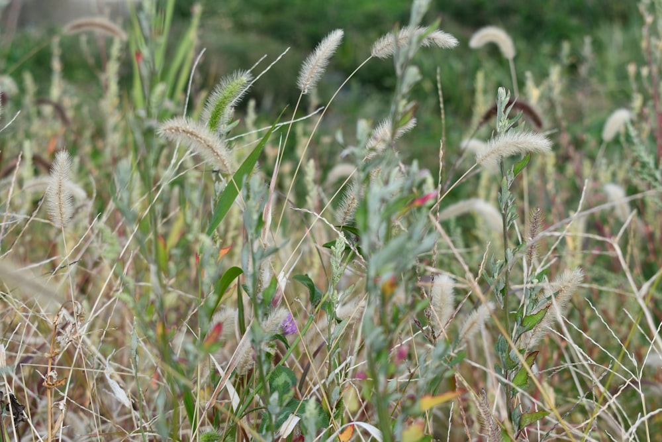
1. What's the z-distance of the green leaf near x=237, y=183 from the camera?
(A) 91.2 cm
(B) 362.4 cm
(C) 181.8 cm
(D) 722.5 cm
A
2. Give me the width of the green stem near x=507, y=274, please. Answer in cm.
0.3 cm
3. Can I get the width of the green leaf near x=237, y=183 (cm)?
1.0 cm
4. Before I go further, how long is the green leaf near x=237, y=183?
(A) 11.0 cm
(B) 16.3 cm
A
